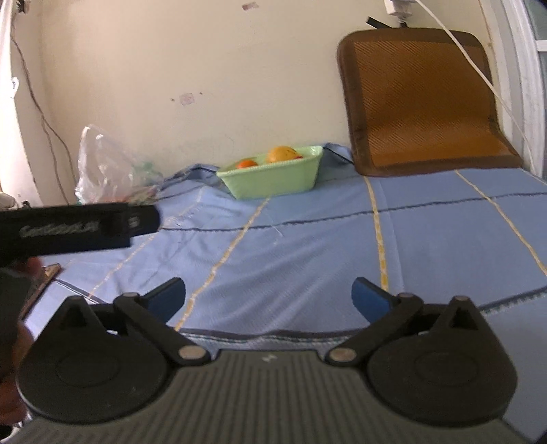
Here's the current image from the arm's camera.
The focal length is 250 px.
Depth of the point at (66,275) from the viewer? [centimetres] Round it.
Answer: About 30 cm.
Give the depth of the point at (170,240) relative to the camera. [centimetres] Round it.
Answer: About 33 cm.
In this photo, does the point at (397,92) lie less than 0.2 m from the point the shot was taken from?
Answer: No.
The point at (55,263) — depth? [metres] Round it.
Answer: About 0.32 m.
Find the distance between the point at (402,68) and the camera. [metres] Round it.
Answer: About 0.38 m.
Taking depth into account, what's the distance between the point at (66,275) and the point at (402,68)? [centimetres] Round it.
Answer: About 69 cm.
